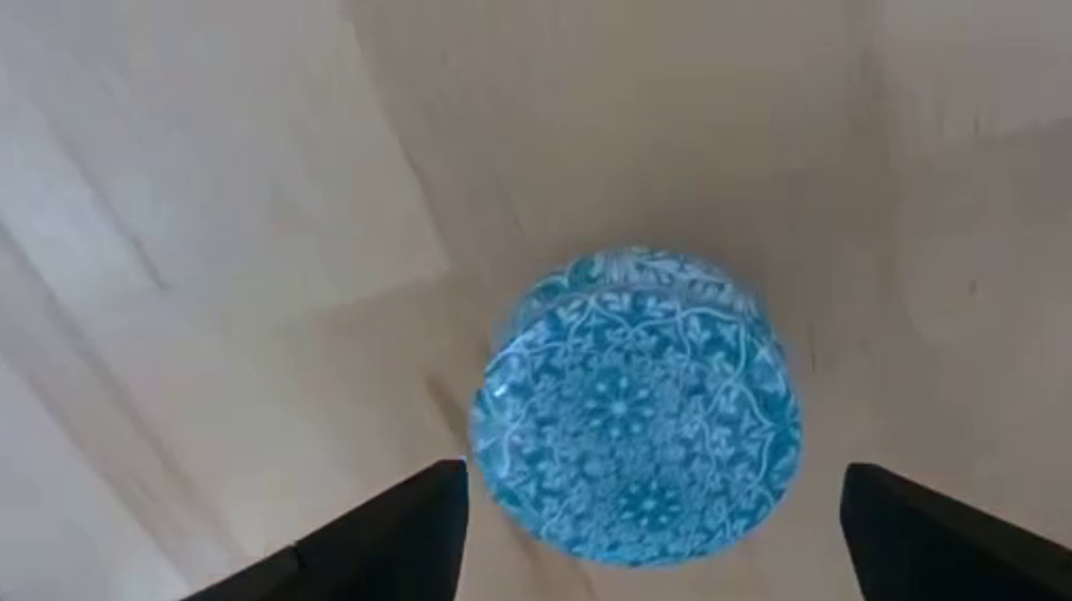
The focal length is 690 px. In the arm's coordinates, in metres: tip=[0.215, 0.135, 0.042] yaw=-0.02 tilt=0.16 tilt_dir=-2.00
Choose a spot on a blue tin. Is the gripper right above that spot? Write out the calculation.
Blue tin: at (638, 408)
Spot straight below the gripper: (664, 454)
Error right in the picture ≈ -0.005 m
Error up in the picture ≈ 0.009 m
Picture right, in the arm's axes = (cos(yaw), sin(yaw)) = (cos(-0.02), sin(-0.02)) = (1.000, -0.020)
Picture up, in the arm's axes = (-sin(yaw), cos(yaw)) = (0.020, 1.000)
Move = error right × picture right + error up × picture up = -0.005 × (1.000, -0.020) + 0.009 × (0.020, 1.000) = (-0.005, 0.009) m
New position = tip + move = (0.215, 0.135) + (-0.005, 0.009) = (0.210, 0.144) m
Distance to move = √((-0.005)² + 0.009²) = 0.010 m
Lined up (within 0.02 m)? 0.010 < 0.02, so yes
